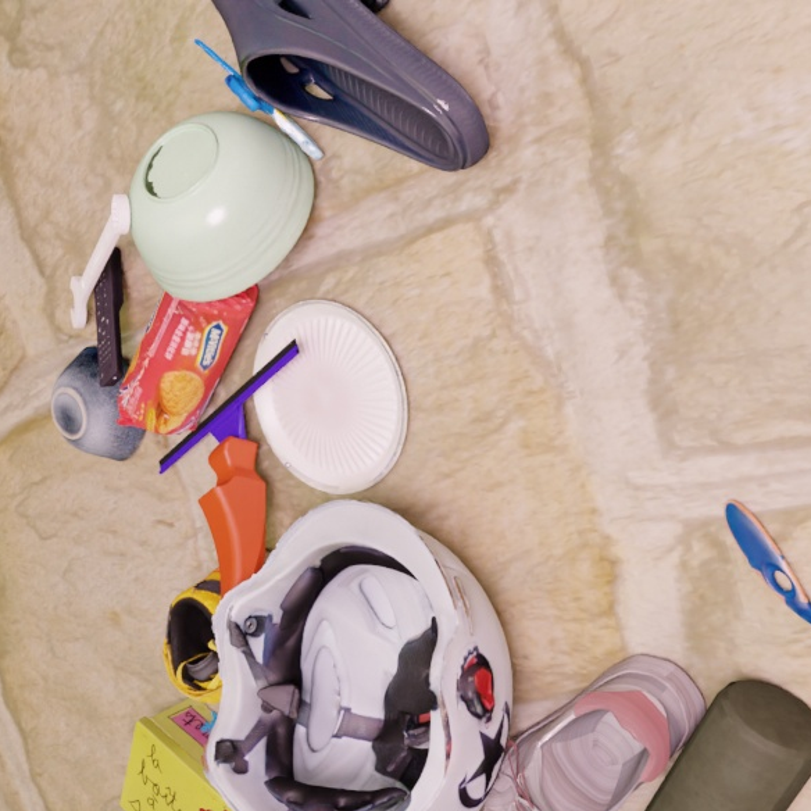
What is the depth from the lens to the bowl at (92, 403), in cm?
119.3
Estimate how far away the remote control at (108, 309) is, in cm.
112.1
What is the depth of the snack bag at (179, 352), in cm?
106.7
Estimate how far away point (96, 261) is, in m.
1.072
